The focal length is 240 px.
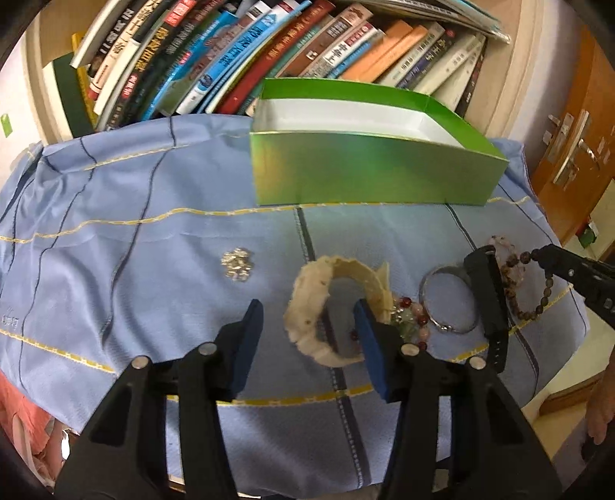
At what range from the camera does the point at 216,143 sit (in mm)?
283

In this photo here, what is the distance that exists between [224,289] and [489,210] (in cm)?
30.9

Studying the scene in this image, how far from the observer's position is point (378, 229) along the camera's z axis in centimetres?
20.2

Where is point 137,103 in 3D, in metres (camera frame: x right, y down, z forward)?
(-0.258, -0.214, 0.241)

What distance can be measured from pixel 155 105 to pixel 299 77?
8.77 inches

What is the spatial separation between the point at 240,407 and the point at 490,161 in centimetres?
30.3

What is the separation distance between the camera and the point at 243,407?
0.109 metres

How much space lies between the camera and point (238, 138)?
0.293 metres

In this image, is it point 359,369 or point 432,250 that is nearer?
point 359,369

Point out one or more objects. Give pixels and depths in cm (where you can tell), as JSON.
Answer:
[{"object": "cream bangle", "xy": [308, 300]}, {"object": "red-and-green bead bracelet", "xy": [411, 319]}, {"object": "bookshelf", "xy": [269, 50], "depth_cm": 24.6}, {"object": "blue cloth", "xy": [154, 269], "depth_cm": 16.2}, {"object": "wooden door", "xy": [577, 154]}, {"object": "green box", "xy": [369, 169], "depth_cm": 18.9}]

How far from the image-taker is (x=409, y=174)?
0.195 metres

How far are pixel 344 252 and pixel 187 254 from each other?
0.413 feet

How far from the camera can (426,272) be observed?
0.177 metres

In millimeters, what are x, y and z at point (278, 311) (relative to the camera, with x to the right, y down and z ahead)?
(-19, 44, 152)

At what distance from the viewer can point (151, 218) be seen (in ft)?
0.649

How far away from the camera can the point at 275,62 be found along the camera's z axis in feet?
0.866

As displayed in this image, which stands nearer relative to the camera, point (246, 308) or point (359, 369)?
point (359, 369)

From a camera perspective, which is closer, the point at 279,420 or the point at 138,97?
the point at 279,420
